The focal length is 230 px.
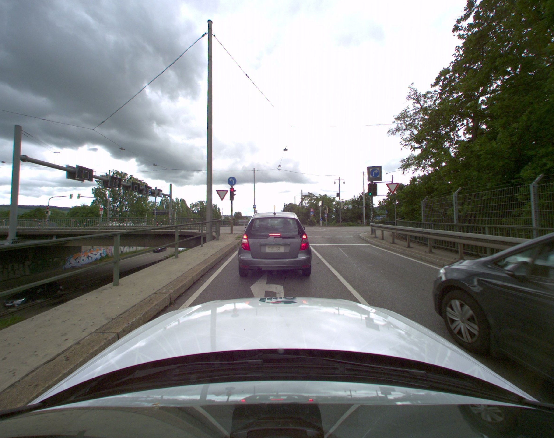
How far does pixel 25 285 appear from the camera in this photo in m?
27.6

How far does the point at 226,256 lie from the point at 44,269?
41.4m

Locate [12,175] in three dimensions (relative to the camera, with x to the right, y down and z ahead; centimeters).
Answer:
(-1939, -312, 1635)

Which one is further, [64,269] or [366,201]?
[366,201]

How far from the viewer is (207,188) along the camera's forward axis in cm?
1166

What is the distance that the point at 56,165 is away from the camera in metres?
19.5

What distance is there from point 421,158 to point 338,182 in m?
11.7

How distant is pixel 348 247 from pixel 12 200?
23.5 metres

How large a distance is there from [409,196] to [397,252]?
9.63 metres

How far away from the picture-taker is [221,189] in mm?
15202

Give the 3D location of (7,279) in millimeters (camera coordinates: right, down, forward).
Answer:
(-33789, 7486, 28367)

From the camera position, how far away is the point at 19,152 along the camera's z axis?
1659 centimetres

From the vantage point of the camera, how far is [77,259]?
38.8 meters

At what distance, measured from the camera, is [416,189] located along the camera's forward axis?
17.8 metres

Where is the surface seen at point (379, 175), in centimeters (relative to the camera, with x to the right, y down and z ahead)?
(688, -287, 1518)

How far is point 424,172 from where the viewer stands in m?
16.8

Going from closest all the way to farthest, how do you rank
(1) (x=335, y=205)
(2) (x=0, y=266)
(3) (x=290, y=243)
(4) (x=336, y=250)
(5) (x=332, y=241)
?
(3) (x=290, y=243) < (4) (x=336, y=250) < (5) (x=332, y=241) < (2) (x=0, y=266) < (1) (x=335, y=205)

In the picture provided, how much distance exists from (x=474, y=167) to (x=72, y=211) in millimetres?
77222

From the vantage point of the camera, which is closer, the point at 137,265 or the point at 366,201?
the point at 137,265

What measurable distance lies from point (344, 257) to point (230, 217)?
106 feet

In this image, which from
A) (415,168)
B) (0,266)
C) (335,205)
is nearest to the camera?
(415,168)

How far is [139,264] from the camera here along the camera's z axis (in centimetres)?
4024

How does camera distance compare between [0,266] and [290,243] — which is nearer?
[290,243]
